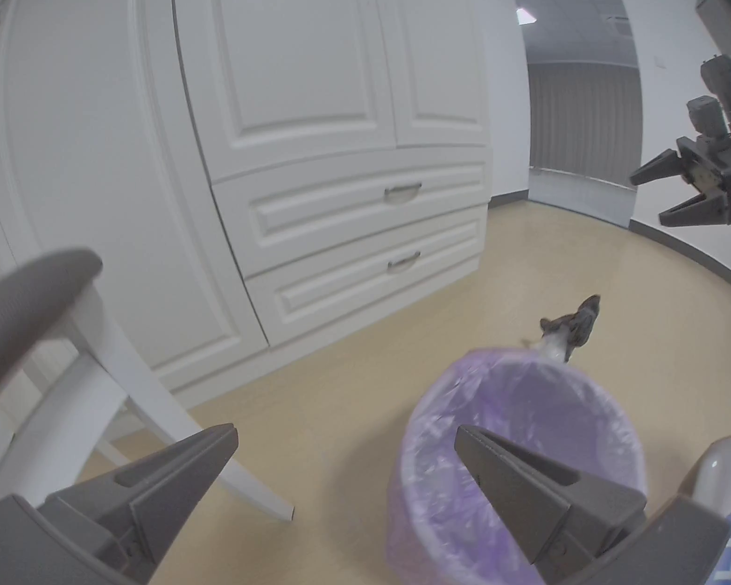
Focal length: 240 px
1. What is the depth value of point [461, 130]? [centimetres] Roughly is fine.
59 cm
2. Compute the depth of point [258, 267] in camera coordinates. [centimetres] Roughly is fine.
44 cm
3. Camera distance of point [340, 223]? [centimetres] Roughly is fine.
51 cm
